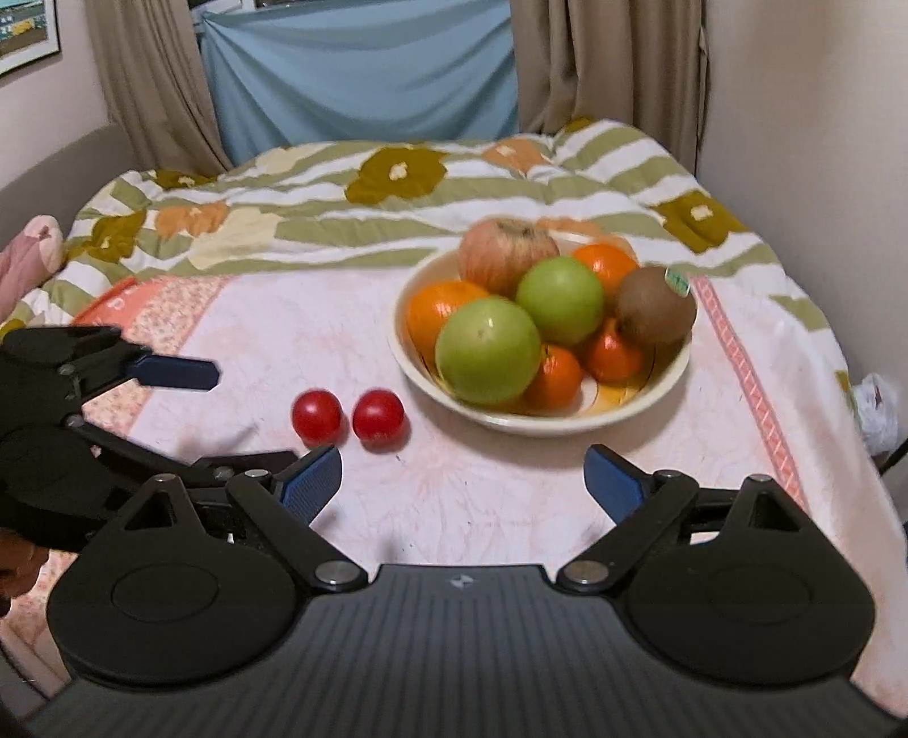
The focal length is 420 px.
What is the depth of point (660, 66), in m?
0.994
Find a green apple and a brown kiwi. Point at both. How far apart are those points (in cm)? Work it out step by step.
Green apple: pixel (490, 344), depth ≈ 18.8 cm
Brown kiwi: pixel (654, 301), depth ≈ 21.3 cm
Gap across the image ≈ 9.6 cm
Depth gap = 21.3 − 18.8 = 2.5 cm
Total distance = √(gap across the image² + depth gap²) = √(9.6² + 2.5²) = 9.9 cm
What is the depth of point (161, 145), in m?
1.174
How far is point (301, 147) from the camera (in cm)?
113.0
